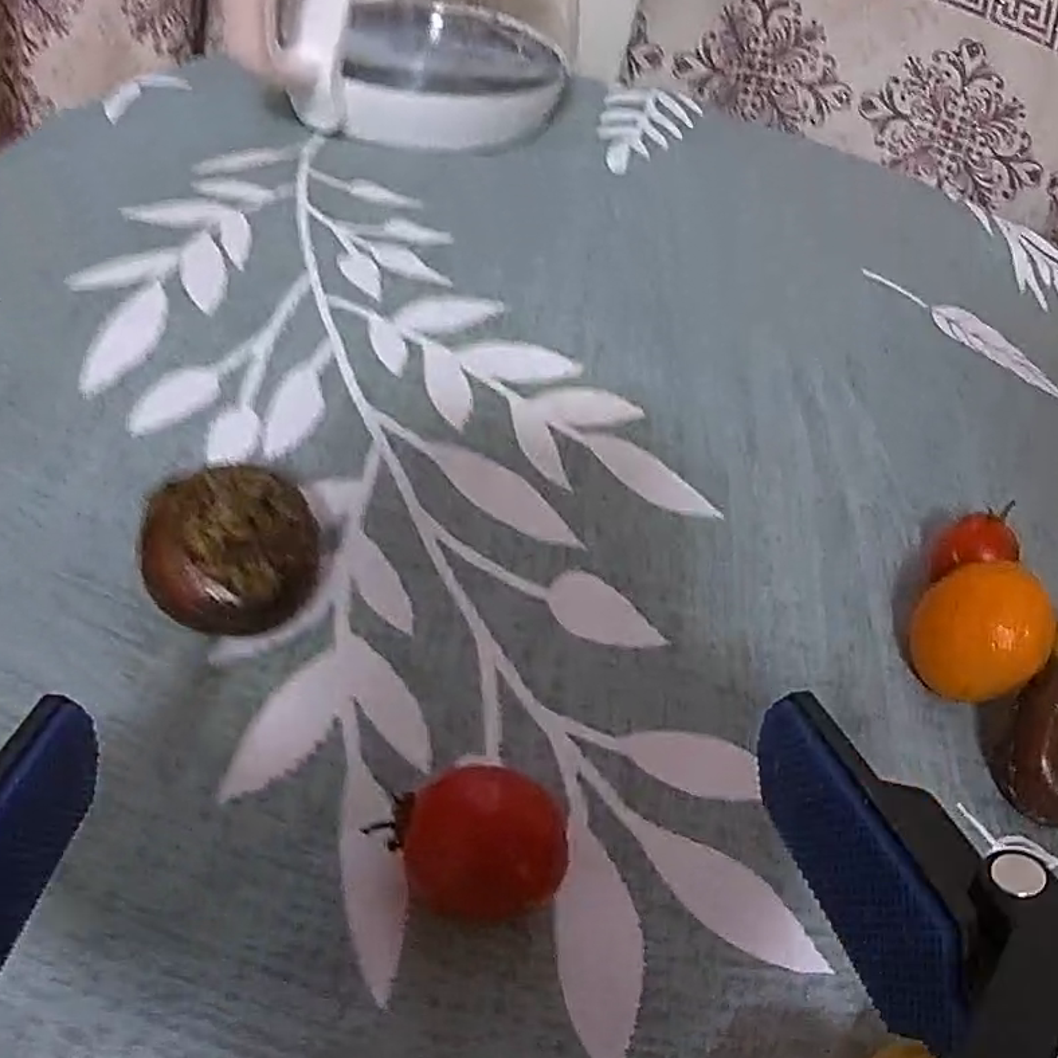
From the camera's view, a person staring at the small red cherry tomato at x=484, y=839 hears 'look at the dark brown wrinkled fruit at x=231, y=551'. Which way do they turn, left or right? Return JSON.
=> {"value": "left"}
If a gradient fades the image to black at its bottom edge, which of the dark brown wrinkled fruit at x=231, y=551 or the small red cherry tomato at x=484, y=839 would be dimmed more? Return JSON.
=> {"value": "the small red cherry tomato"}
Which word wrongly describes where the dark brown wrinkled fruit at x=231, y=551 is relative to the small red cherry tomato at x=484, y=839, right or left? Return JSON.
=> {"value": "right"}
